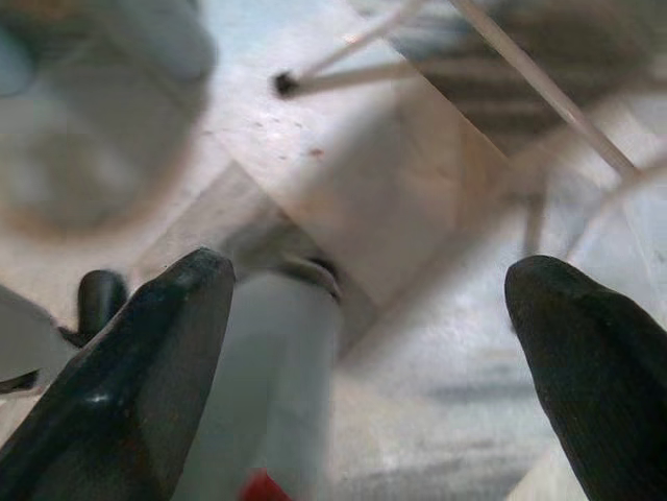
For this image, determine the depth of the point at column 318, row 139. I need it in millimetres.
632 mm
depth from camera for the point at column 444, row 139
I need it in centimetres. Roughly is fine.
64 cm
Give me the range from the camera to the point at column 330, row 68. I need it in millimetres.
639 mm
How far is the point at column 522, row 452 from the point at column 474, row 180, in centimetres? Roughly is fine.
41 cm
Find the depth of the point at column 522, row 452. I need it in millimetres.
625 mm
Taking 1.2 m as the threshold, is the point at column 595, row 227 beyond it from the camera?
no
